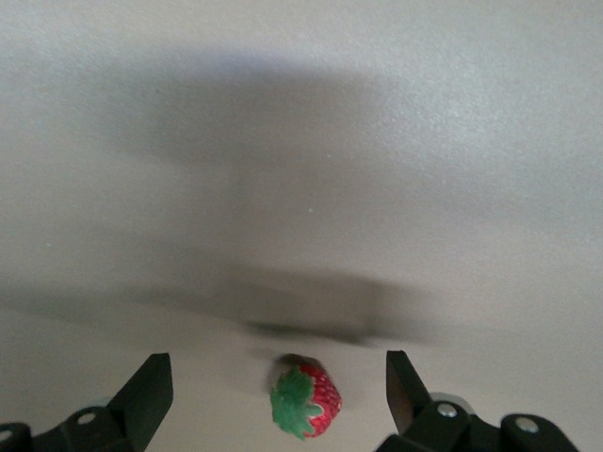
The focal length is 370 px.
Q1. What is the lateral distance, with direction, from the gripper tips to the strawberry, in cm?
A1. Around 1.1 centimeters right.

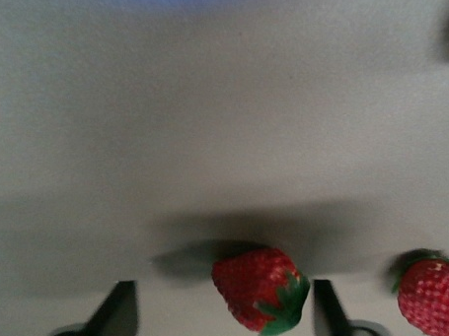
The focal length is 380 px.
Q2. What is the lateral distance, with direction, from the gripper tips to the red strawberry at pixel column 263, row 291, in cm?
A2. Around 1.6 centimeters right.

